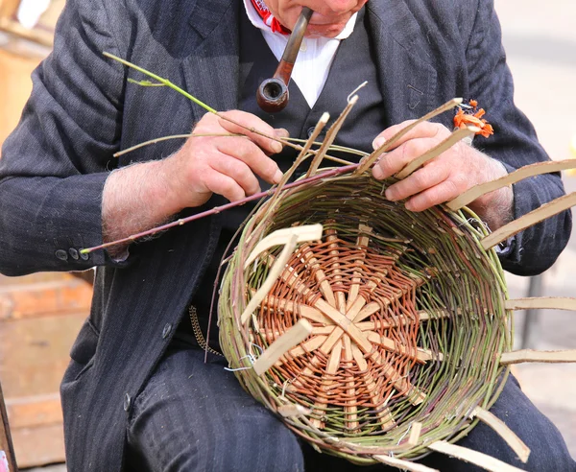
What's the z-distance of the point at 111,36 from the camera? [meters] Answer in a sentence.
The estimated depth of the point at 111,36 from the camera is 1.720 meters.
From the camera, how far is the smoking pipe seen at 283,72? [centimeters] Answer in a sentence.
Relative to the camera, the smoking pipe seen at 283,72 sits at a depth of 162.1 centimeters.
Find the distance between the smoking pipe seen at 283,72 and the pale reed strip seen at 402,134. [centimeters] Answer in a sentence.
The actual distance between the smoking pipe seen at 283,72 and the pale reed strip seen at 402,134 is close to 18.3 centimeters.
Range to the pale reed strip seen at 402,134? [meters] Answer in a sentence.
The pale reed strip seen at 402,134 is at a depth of 1.522 meters.
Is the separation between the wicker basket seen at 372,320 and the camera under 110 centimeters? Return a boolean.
False
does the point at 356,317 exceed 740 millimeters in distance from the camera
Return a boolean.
True
